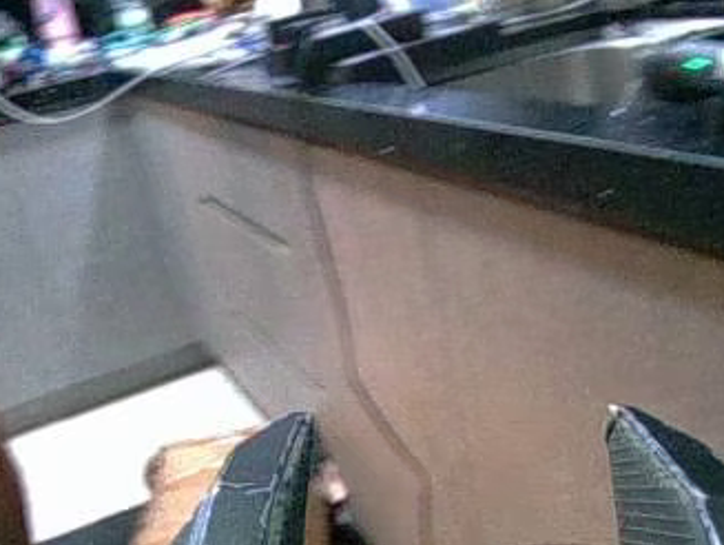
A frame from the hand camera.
<question>Where along the depth axis is the kitchen counter located at (563,158), counting from the camera in mm? Tell me briefly.</question>
<answer>Somewhere near 534 mm.</answer>
<question>i need the depth for the spot at pixel (406,23)
(in mm) Tell me briefly.</question>
<answer>Roughly 1036 mm from the viewpoint.</answer>
<question>Judging from the image, how far is the spot at pixel (501,16) from the kitchen counter located at (563,158) in mm? Tell me briefly.</question>
<answer>Somewhere around 621 mm.</answer>
<question>closer to camera: the spot at pixel (485,306) or the spot at pixel (501,16)? Tell me briefly.</question>
<answer>The spot at pixel (485,306), I think.</answer>
